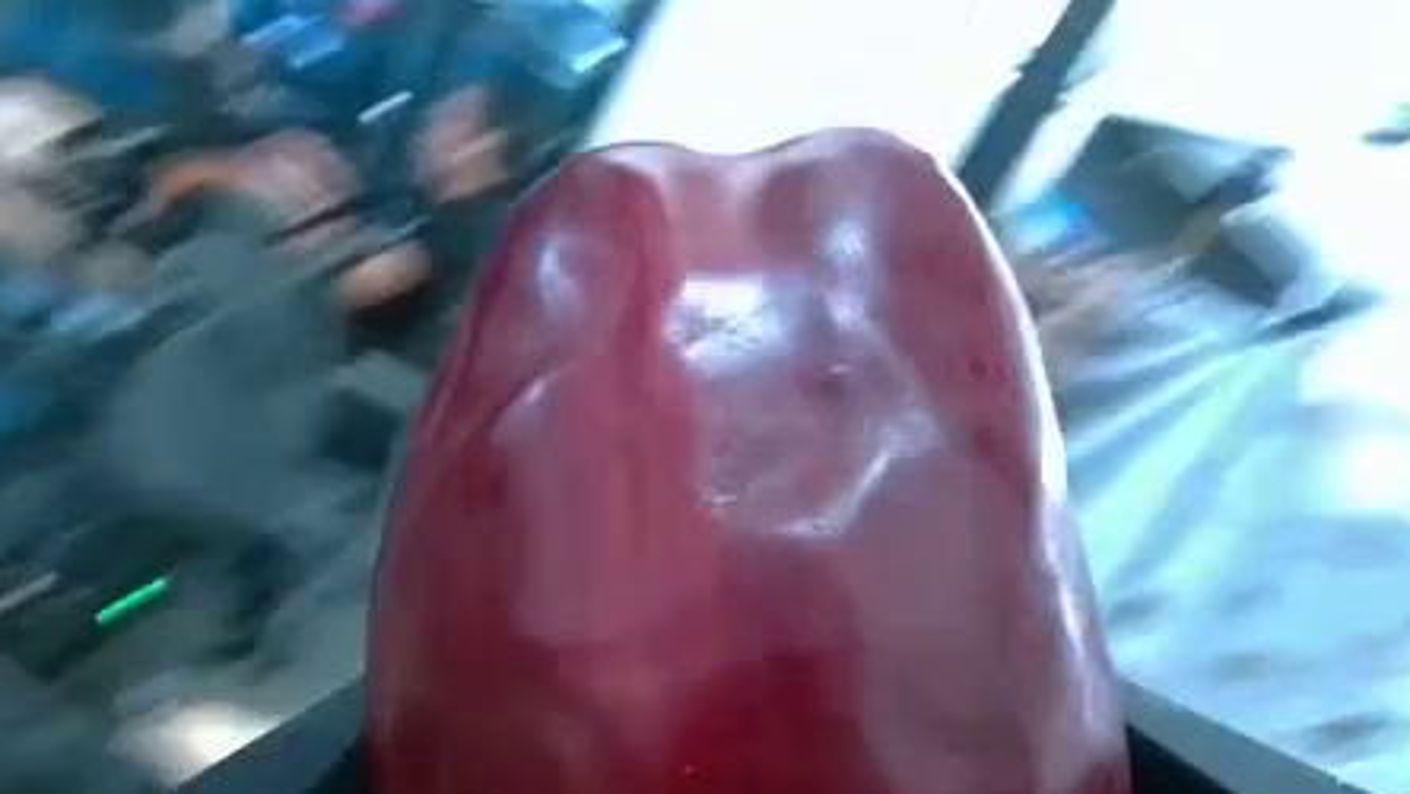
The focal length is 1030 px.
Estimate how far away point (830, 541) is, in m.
0.071
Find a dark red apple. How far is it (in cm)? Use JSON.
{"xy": [747, 732], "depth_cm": 6.9}
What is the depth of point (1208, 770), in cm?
7.7
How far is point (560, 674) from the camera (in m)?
0.071
